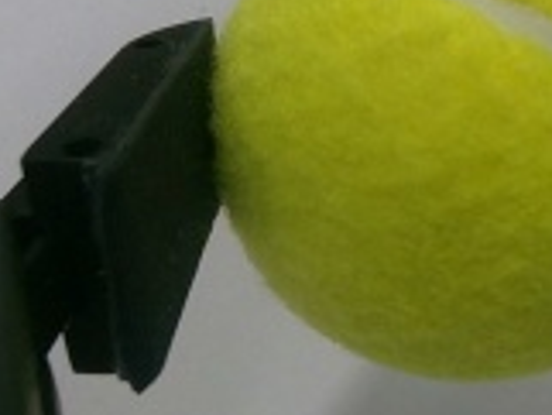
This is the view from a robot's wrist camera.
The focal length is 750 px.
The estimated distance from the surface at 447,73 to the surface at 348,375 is 13.7 centimetres.
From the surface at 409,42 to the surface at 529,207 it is 1.8 centimetres.
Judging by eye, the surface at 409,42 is 6.2 centimetres from the camera.
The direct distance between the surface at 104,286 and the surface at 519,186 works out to 4.2 centimetres.
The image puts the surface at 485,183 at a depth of 6.2 centimetres.
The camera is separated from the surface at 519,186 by 6.2 centimetres.
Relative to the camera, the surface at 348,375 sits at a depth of 18.8 centimetres.
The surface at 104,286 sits 8.0 centimetres from the camera.
